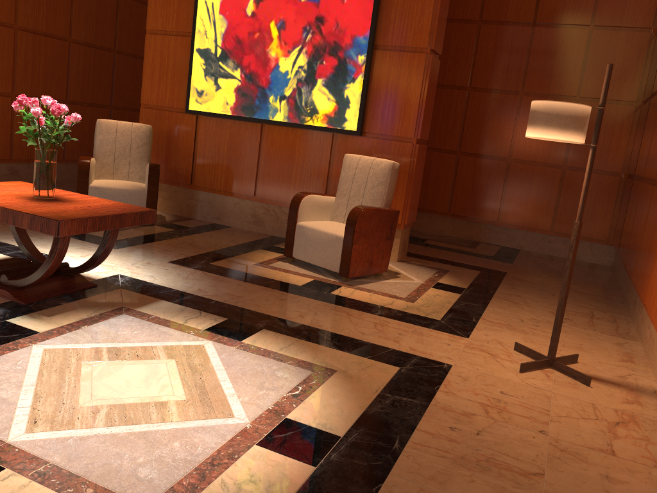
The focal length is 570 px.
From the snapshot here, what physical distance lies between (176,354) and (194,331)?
0.32 m

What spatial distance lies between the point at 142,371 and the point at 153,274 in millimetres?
1558

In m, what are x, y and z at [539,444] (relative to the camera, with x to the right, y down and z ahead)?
(0.86, 0.90, 2.31)

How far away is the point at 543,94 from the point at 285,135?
3243mm

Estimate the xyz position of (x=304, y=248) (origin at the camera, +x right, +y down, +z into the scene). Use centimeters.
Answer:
(-20, 20, 468)

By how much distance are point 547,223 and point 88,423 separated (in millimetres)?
6000

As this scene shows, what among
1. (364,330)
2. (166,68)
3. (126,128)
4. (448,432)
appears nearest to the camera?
(448,432)

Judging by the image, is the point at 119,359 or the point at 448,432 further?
the point at 119,359

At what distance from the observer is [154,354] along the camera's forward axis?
8.81 feet

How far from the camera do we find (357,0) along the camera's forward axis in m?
5.20

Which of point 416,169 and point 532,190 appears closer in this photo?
point 416,169

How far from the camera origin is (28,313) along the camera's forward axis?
2985 millimetres

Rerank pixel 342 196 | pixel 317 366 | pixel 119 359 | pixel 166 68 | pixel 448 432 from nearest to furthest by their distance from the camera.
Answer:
pixel 448 432, pixel 119 359, pixel 317 366, pixel 342 196, pixel 166 68

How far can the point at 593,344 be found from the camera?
3695 mm

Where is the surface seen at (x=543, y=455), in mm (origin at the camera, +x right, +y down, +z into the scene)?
(843, 909, 2232)

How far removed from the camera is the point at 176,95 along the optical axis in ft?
20.2

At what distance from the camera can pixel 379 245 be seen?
15.1 ft

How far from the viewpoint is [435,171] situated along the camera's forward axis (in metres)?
7.32

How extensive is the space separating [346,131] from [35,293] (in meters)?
3.07

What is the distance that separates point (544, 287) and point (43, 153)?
4.17 m

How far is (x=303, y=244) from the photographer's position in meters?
4.70

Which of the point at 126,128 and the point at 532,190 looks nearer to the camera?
the point at 126,128

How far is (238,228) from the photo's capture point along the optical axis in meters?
6.06
